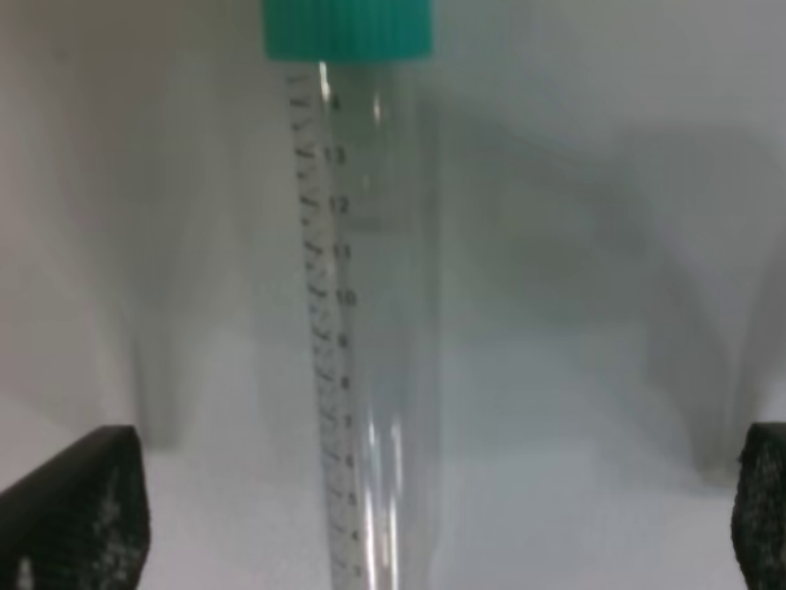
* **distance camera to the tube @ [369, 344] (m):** 0.125
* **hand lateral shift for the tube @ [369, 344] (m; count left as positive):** 0.010
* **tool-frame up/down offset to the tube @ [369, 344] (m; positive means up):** 0.016
